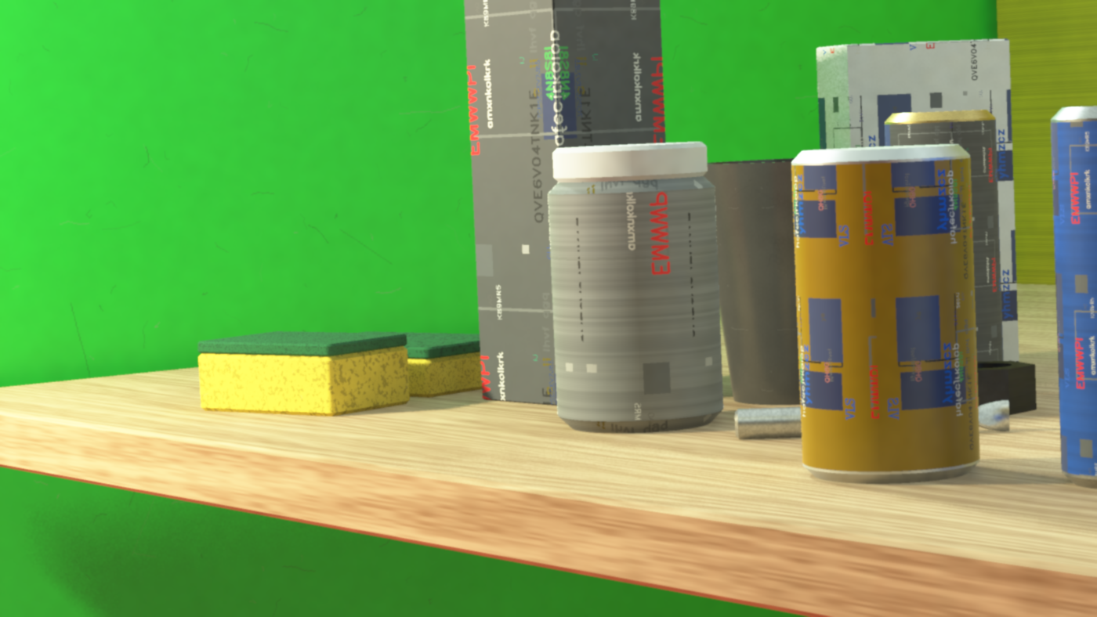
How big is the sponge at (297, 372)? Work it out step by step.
Actual size: about 10.5 cm
Edges: (199, 371), (408, 375)
Apparent size = sqrt((408 - 199)^2 + (375 - 371)^2) = 209 px
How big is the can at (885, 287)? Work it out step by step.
Actual size: about 12.2 cm
Edges: (880, 146), (892, 483)
Apparent size = sqrt((892 - 880)^2 + (483 - 146)^2) = 337 px
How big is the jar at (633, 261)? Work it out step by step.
Actual size: about 12.5 cm
Edges: (629, 145), (641, 432)
Apparent size = sqrt((641 - 629)^2 + (432 - 145)^2) = 287 px
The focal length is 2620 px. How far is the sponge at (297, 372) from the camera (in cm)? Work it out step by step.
Distance from the camera = focal length * actual size / apparent size = 2620 * 10.5 / 209 = 131.6 cm
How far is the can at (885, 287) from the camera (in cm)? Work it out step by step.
Distance from the camera = focal length * actual size / apparent size = 2620 * 12.2 / 337 = 94.8 cm
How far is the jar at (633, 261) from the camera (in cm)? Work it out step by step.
Distance from the camera = focal length * actual size / apparent size = 2620 * 12.5 / 287 = 114.1 cm
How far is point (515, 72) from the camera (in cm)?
127.5
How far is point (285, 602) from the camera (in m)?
1.641
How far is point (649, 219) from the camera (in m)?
1.134
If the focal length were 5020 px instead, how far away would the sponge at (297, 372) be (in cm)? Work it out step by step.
Distance from the camera = focal length * actual size / apparent size = 5020 * 10.5 / 209 = 252.2 cm
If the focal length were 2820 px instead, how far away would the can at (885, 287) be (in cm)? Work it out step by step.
Distance from the camera = focal length * actual size / apparent size = 2820 * 12.2 / 337 = 102.1 cm
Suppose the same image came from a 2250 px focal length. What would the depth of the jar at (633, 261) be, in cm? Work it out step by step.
Distance from the camera = focal length * actual size / apparent size = 2250 * 12.5 / 287 = 98.0 cm
